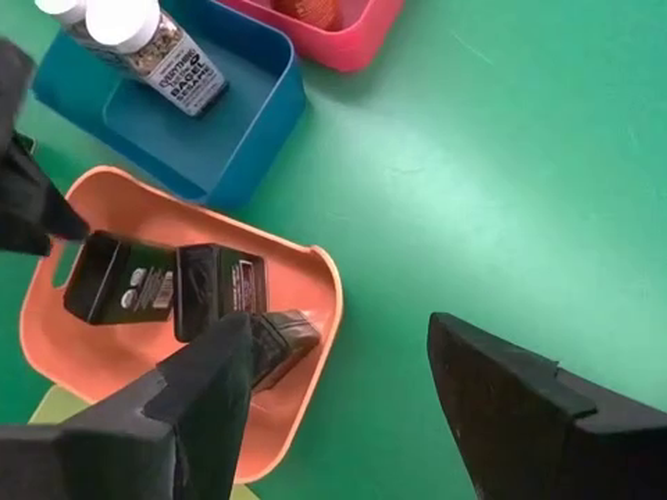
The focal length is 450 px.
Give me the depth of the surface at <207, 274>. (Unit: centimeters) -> 25.8
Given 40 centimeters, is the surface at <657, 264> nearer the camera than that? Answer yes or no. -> yes
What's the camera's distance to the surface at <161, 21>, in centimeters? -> 27.4
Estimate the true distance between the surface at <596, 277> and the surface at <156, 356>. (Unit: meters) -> 0.320
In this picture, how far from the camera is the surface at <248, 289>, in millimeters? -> 297
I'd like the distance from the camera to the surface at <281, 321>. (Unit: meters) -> 0.276
